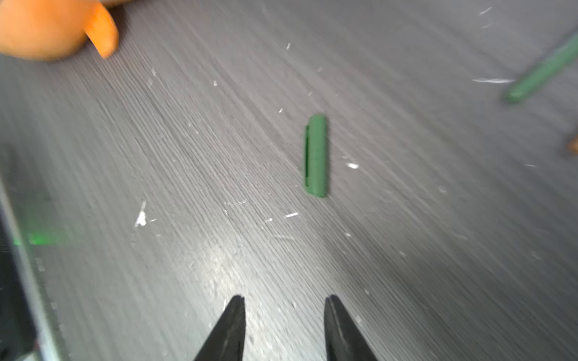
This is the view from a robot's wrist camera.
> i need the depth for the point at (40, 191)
9.1 in.
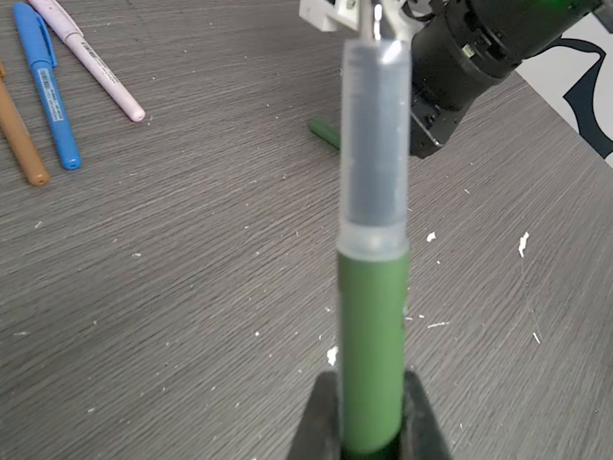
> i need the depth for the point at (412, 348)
12.2 in.
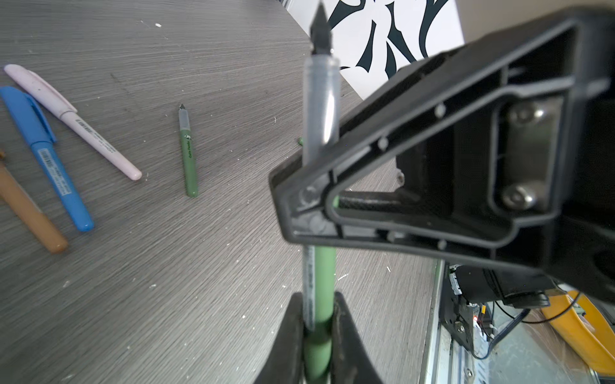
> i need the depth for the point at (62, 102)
8.0 in.
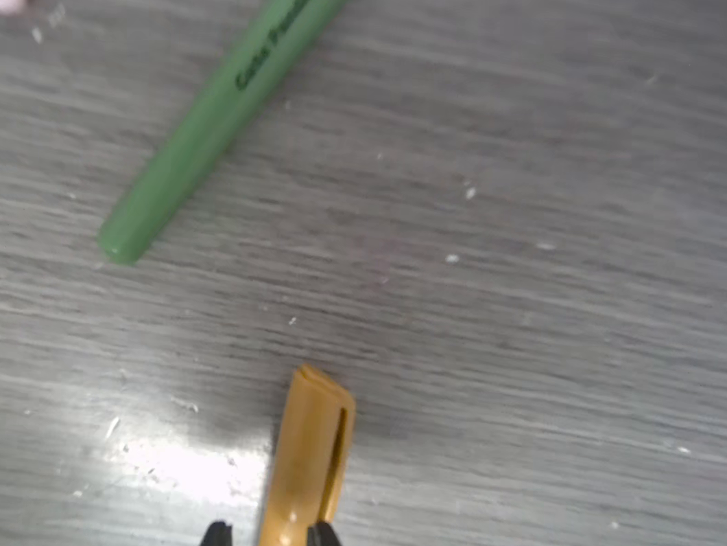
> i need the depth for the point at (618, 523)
5.3 in.
